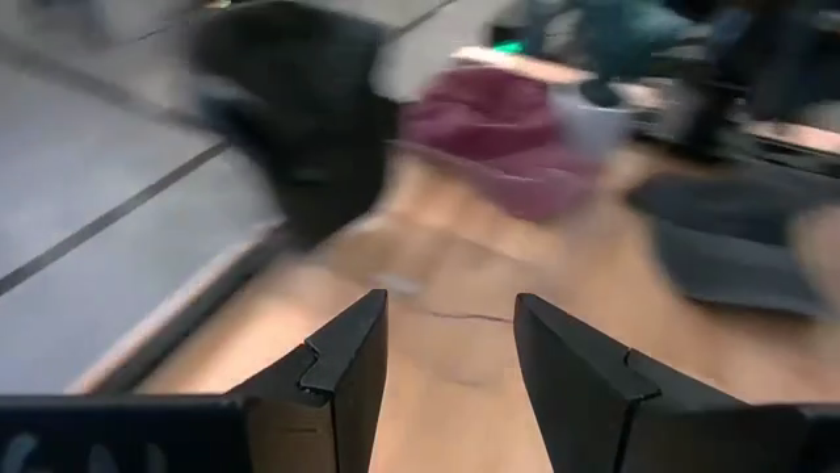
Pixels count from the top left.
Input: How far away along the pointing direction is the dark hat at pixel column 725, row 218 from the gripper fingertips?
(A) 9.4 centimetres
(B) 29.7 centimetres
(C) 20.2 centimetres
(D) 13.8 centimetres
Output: B
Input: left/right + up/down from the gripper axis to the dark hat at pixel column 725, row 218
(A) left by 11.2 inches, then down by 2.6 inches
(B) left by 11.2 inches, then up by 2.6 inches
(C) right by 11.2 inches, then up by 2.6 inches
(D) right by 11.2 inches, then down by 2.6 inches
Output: D
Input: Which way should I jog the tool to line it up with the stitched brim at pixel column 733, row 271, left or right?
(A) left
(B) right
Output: B
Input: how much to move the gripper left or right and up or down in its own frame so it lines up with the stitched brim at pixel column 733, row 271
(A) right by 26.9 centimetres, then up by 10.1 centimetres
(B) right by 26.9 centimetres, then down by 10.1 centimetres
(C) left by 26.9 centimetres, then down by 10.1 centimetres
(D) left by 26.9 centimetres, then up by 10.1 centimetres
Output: B
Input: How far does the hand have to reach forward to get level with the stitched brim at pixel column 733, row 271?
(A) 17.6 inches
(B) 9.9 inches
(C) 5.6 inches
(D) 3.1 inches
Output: B
